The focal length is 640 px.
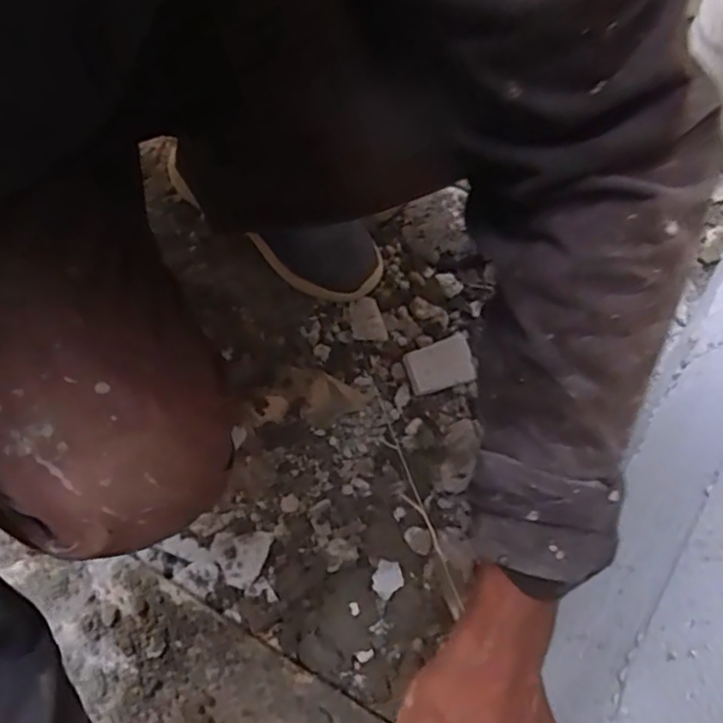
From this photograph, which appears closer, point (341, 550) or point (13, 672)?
point (13, 672)

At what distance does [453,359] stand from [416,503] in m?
0.165

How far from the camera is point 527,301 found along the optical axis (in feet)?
0.927

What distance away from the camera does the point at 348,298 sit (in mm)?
743

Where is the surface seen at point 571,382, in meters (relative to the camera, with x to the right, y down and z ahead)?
(0.092, 0.009, 0.279)

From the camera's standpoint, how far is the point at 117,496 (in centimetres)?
34.1

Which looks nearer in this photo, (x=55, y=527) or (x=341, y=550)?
(x=55, y=527)

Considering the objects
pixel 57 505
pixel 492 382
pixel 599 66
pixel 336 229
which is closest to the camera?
pixel 599 66

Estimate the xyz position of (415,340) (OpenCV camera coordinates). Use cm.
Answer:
(6.4, -2.4, 75.0)

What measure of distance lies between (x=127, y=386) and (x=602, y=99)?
0.878ft

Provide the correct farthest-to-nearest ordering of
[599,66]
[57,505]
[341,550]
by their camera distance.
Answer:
[341,550]
[57,505]
[599,66]

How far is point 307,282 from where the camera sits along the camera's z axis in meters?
0.752

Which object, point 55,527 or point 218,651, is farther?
point 218,651

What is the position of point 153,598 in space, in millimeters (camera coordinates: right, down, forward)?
(-201, 229, 617)

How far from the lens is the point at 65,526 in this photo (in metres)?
0.363

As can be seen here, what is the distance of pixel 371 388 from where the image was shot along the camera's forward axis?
0.726m

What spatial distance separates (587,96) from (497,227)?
83 mm

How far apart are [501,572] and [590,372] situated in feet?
0.367

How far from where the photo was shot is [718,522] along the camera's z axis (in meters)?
0.413

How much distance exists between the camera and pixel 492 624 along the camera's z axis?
0.323 m

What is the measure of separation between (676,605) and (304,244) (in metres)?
0.522

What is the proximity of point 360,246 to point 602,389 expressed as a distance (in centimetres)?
50.4

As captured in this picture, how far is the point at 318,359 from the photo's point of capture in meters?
0.726
